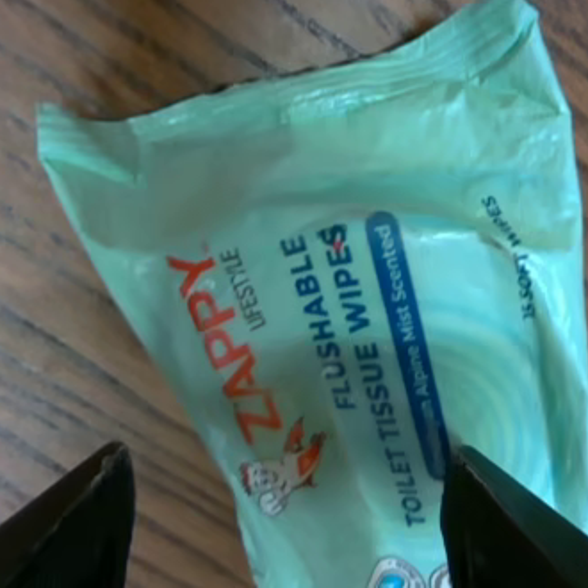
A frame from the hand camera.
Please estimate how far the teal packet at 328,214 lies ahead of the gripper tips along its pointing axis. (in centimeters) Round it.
2
